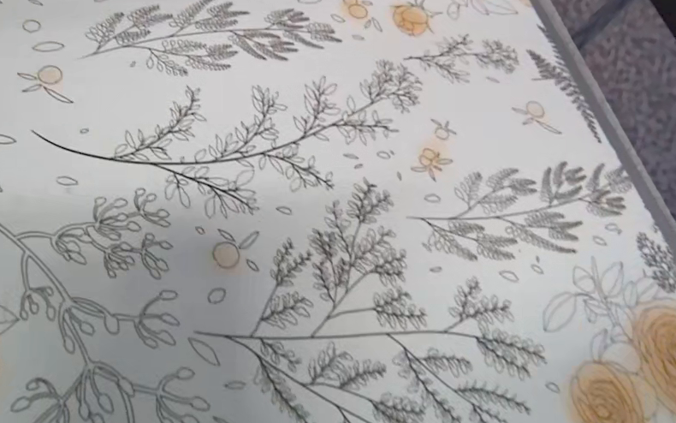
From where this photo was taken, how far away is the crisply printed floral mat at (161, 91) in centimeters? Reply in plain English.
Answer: 20.8 cm.
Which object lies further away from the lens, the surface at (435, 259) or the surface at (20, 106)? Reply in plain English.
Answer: I'd go with the surface at (435, 259).
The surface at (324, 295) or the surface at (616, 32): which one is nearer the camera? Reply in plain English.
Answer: The surface at (324, 295).
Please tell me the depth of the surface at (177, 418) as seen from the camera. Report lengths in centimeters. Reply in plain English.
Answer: I'd say 16.7 cm.
